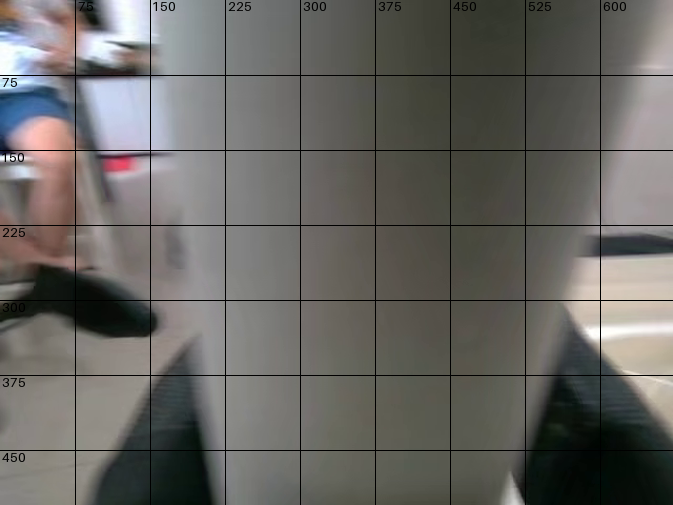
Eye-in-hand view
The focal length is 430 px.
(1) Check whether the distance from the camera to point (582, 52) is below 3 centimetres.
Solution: No.
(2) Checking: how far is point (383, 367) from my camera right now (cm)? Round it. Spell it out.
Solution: Six centimetres.
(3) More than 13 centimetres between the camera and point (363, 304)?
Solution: No.
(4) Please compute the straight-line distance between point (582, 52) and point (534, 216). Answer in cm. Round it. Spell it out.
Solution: Two centimetres.
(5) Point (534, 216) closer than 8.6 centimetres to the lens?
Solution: Yes.
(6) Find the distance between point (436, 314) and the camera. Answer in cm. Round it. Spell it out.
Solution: Five centimetres.
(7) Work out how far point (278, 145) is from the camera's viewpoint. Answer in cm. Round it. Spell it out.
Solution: Five centimetres.
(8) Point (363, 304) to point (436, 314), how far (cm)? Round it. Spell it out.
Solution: One centimetre.
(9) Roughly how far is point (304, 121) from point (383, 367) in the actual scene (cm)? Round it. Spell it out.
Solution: Three centimetres.
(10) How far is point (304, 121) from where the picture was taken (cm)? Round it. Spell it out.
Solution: Five centimetres.
